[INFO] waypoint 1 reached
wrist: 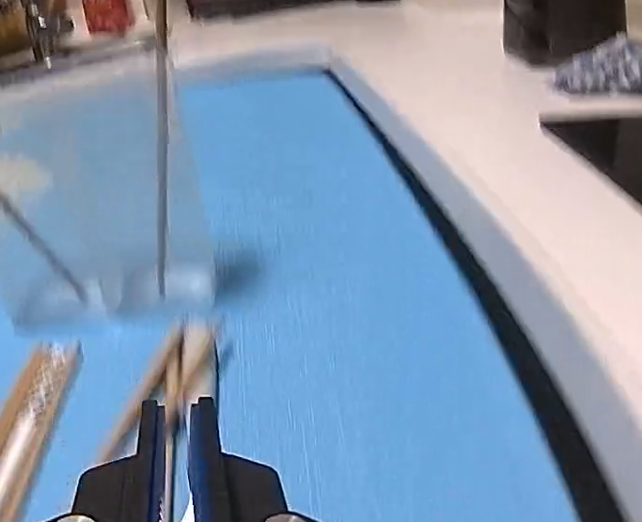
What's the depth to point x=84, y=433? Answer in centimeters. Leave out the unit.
26.0
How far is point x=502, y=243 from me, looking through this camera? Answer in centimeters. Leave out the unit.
29.9
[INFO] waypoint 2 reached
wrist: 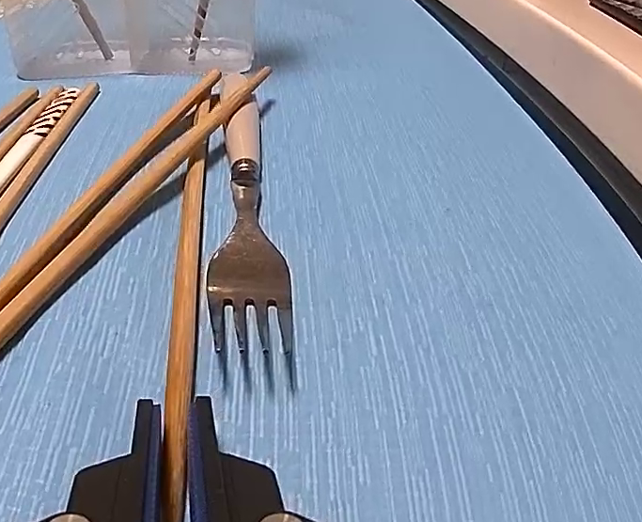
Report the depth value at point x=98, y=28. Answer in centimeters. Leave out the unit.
28.4
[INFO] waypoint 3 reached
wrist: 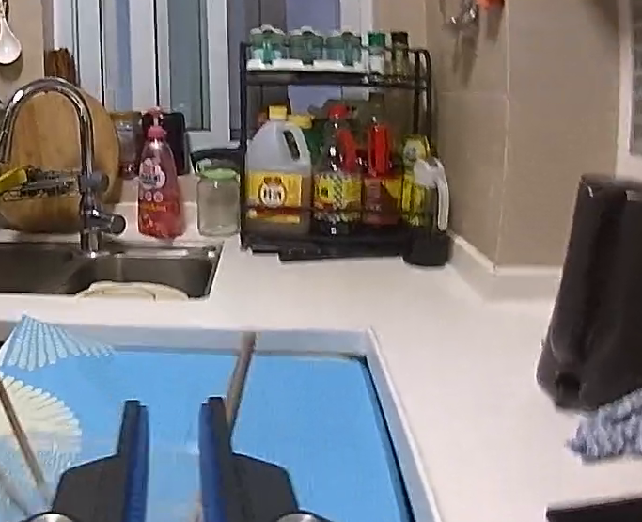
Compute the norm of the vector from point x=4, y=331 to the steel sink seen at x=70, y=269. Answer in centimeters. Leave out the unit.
33.4
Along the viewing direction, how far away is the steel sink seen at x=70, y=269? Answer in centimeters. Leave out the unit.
105.7
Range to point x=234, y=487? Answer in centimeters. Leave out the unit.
8.9
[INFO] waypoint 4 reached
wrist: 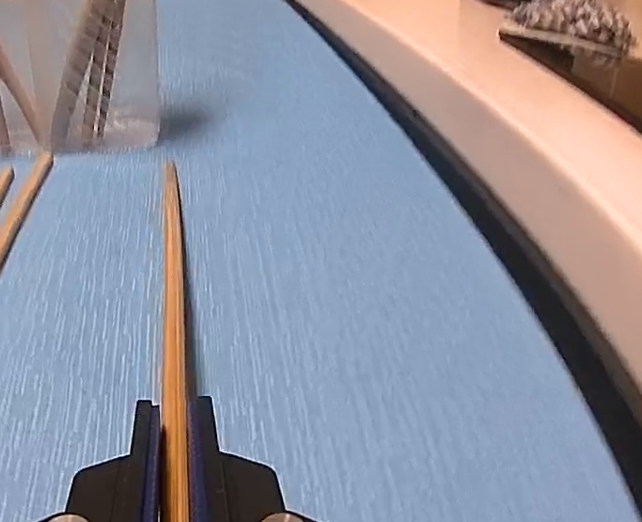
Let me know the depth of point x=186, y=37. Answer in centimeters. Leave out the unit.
50.4
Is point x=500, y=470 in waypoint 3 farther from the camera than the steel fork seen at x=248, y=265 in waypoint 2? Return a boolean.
true
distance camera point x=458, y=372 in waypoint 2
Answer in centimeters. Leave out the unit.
15.1
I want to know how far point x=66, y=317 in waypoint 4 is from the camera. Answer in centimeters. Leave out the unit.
19.4
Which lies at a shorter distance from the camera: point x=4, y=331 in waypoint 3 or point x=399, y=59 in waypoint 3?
point x=4, y=331 in waypoint 3
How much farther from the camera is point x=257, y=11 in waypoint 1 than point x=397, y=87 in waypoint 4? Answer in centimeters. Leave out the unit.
65.3
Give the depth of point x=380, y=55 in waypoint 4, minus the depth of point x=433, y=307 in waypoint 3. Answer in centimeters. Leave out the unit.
-46.7
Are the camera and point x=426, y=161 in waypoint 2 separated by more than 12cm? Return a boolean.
true
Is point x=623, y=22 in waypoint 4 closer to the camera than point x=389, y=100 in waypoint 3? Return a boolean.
true
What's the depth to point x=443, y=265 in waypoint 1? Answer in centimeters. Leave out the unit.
36.5
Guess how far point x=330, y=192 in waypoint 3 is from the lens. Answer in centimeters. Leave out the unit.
113.7
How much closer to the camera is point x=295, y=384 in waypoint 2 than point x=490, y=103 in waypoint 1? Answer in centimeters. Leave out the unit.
33.1
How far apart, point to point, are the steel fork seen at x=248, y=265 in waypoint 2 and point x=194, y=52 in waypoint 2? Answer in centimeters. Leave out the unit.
17.6
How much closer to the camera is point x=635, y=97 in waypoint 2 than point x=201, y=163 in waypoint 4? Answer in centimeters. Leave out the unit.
8.3
